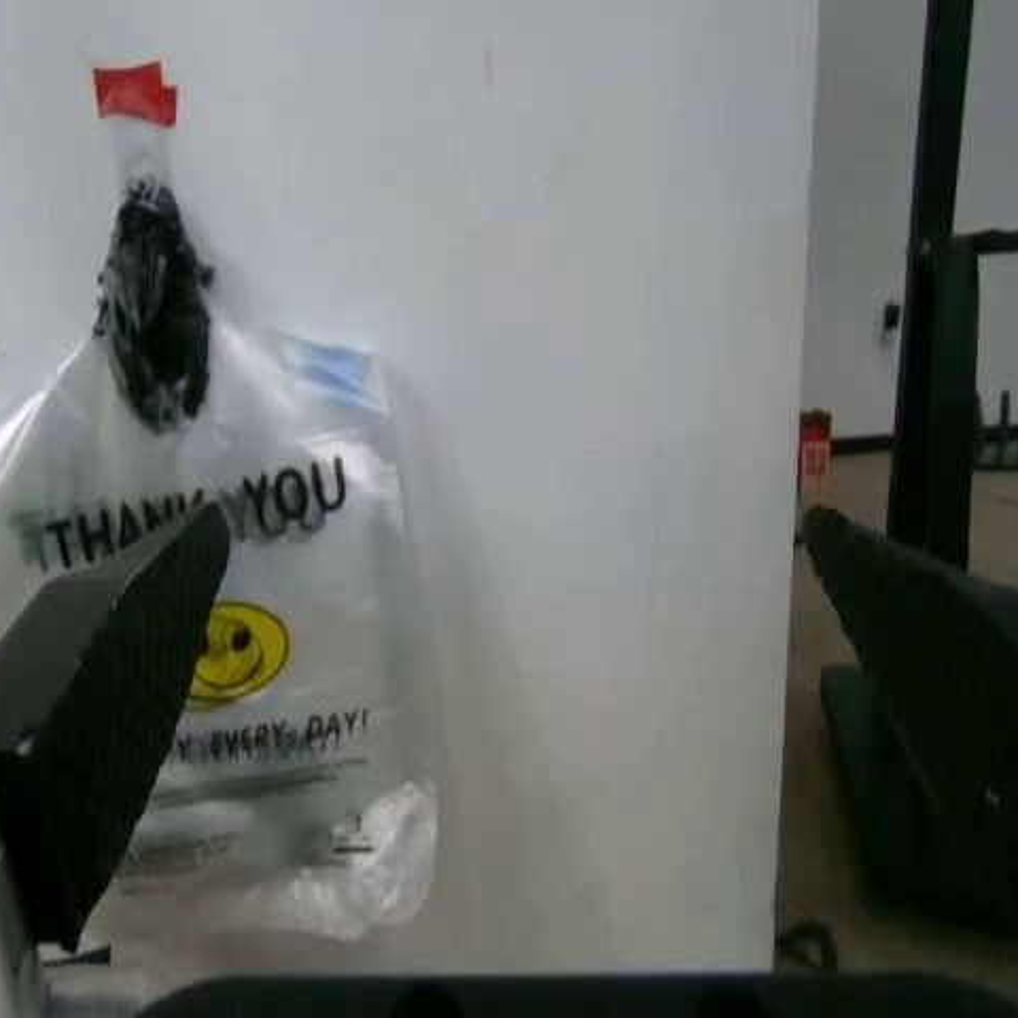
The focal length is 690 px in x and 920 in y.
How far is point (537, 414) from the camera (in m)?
0.554
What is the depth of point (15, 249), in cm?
51.9
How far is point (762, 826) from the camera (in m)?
0.628
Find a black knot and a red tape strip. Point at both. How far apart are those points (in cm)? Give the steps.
Black knot: pixel (155, 306), depth ≈ 49.4 cm
Red tape strip: pixel (134, 92), depth ≈ 50.3 cm
Difference in the image plane ≈ 12.3 cm
Depth difference = 50.3 - 49.4 = 0.9 cm
Total distance = sqrt(difference in the image plane^2 + depth difference^2) = sqrt(12.3^2 + 0.9^2) = 12.3 cm
